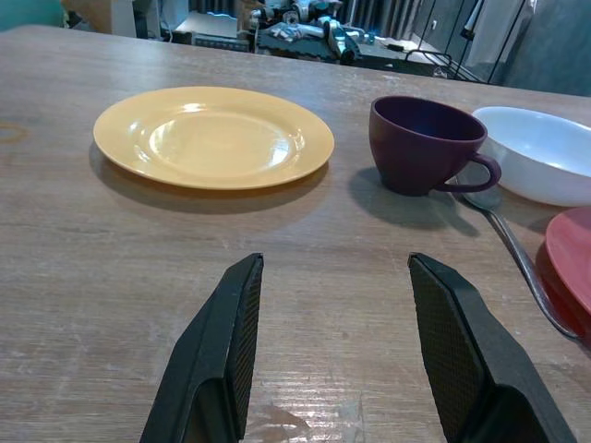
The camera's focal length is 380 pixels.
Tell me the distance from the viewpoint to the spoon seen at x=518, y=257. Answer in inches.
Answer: 11 in
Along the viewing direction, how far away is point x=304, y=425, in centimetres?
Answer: 16 cm
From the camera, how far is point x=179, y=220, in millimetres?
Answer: 256 mm
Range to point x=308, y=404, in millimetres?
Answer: 167 mm
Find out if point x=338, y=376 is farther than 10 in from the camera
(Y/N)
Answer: N
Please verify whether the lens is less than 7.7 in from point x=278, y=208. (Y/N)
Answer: N
